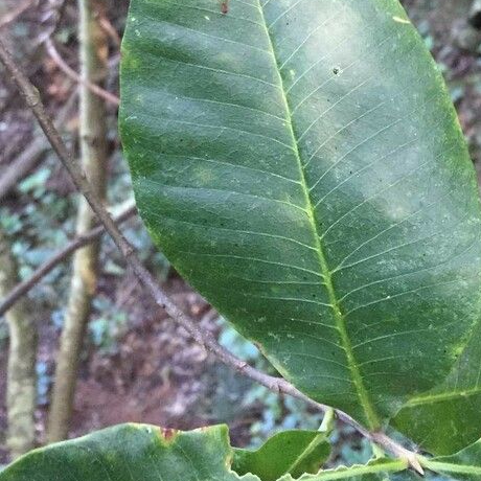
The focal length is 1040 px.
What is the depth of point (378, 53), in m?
0.233
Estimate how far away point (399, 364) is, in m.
0.243
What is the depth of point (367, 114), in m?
0.234
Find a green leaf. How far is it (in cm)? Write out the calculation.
Location: (285, 455)
Opposite edges: (233, 466), (330, 445)
Size in the image = sqrt((330 - 233)**2 + (466 - 445)**2) = 99 px
Actual size ~ 2.4 cm
Distance = focal length * actual size / size in the image = 1040 * 2.4 / 99 = 25.2 cm
